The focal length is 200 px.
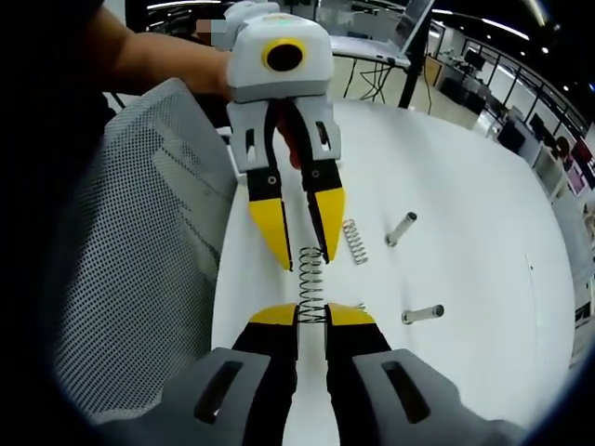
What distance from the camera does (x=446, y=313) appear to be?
0.171m

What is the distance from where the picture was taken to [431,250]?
218 mm

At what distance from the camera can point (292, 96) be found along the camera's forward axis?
0.126 meters

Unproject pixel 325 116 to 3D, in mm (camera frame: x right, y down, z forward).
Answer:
(16, -78, 132)

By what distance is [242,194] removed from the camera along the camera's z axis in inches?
10.20

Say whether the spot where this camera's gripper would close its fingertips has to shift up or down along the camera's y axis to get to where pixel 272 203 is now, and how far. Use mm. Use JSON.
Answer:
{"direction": "up", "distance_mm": 72}

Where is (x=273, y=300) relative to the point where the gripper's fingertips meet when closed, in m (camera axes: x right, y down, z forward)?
(-0.036, 0.019, 0.060)

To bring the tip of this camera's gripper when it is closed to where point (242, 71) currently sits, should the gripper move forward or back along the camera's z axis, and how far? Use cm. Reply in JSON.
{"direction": "back", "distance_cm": 3.3}

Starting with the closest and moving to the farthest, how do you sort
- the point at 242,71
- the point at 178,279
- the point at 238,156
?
the point at 242,71
the point at 238,156
the point at 178,279

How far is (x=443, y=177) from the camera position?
0.298m

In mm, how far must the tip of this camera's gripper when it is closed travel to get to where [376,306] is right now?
95

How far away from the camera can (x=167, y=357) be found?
0.120 meters

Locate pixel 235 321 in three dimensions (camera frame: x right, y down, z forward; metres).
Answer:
(-0.070, 0.102, 0.172)

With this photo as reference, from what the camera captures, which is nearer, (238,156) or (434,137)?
(238,156)

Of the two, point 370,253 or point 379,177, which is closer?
point 370,253

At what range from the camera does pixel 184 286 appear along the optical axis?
18.4 centimetres

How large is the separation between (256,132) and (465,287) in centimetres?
29.8

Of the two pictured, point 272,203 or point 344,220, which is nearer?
point 272,203

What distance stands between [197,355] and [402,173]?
0.397m

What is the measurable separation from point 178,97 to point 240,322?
26.4 centimetres

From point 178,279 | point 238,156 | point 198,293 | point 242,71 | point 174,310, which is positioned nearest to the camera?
point 242,71

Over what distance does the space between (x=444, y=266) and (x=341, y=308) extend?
19.4 centimetres

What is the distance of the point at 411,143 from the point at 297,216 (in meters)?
0.298

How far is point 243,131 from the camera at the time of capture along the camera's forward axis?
12.3 centimetres

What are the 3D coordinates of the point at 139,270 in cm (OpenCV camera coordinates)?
(-15.1, 4.6, 12.8)

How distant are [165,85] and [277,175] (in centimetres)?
18.5

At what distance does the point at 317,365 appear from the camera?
0.150 m
